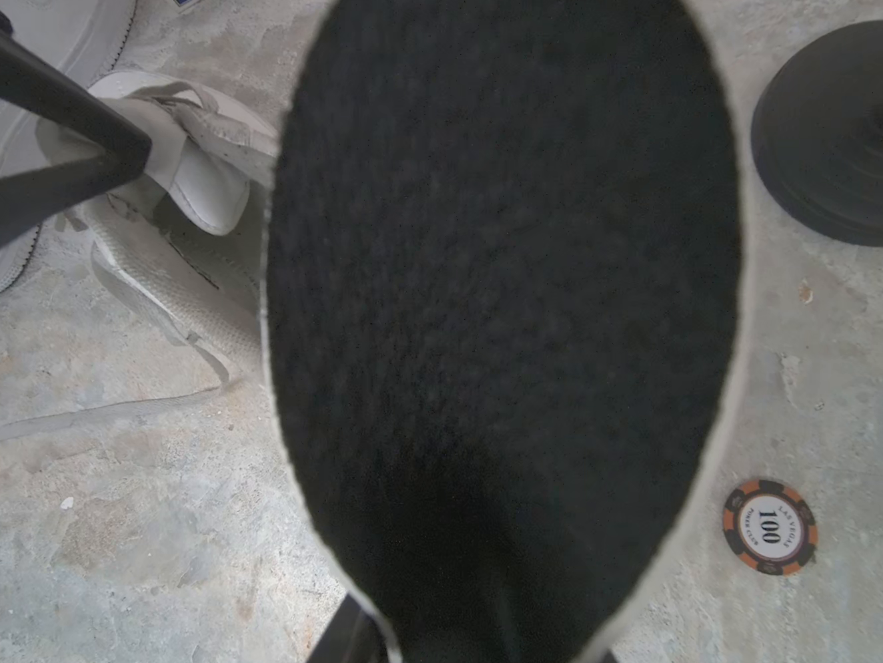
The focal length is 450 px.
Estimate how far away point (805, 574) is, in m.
0.211
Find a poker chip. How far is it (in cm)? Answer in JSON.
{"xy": [769, 525], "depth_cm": 21.6}
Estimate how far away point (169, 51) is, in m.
0.347
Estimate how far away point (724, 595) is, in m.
0.215
